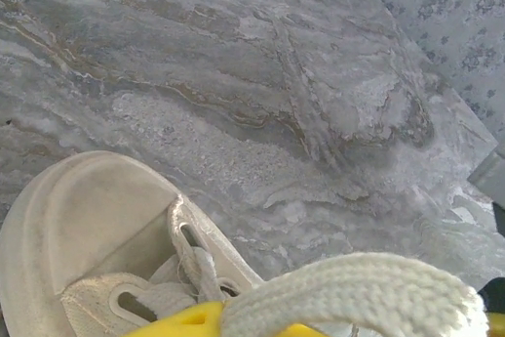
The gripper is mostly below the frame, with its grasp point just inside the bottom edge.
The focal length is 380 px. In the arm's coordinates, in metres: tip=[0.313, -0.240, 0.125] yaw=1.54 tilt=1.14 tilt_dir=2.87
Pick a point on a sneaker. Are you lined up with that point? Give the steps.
Sneaker: pixel (107, 252)
Going straight down, the gripper lands at: (222, 324)
Gap right in the image ≈ -0.020 m
Gap up in the image ≈ 0.038 m
Image right, in the arm's axes = (cos(yaw), sin(yaw)) = (cos(1.54), sin(1.54)) = (0.031, 1.000)
Image up, in the arm's axes = (-sin(yaw), cos(yaw)) = (-1.000, 0.031)
Move = gap right * image right + gap up * image up = -0.020 * (0.031, 1.000) + 0.038 * (-1.000, 0.031) = (-0.039, -0.019) m
Goal = tip + move = (0.313, -0.240) + (-0.039, -0.019) = (0.274, -0.259) m
Distance to move = sqrt((-0.039)^2 + (-0.019)^2) = 0.043 m
Lined up (within 0.02 m)? 0.043 >= 0.02, so no
